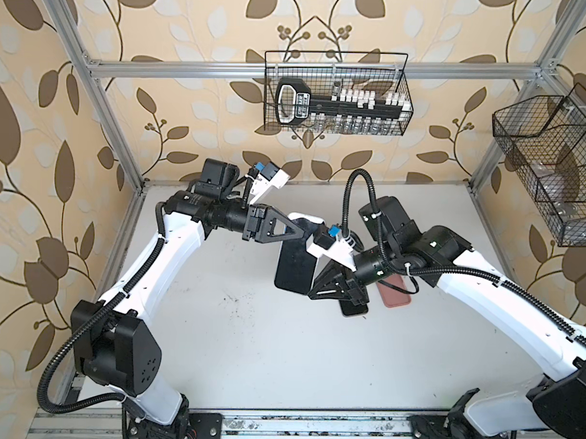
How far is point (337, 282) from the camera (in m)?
0.613
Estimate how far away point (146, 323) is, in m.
0.464
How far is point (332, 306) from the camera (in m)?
0.940
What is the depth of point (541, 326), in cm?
44.2
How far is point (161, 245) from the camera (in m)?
0.511
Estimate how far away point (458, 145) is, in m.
1.135
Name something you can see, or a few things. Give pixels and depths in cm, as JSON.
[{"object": "side wire basket", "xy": [548, 142], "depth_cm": 87.9}]
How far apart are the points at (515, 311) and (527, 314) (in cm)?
1.6
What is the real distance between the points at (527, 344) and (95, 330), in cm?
56.2
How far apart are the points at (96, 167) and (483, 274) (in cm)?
101.4
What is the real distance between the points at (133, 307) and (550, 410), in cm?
54.6
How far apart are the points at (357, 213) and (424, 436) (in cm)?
51.5
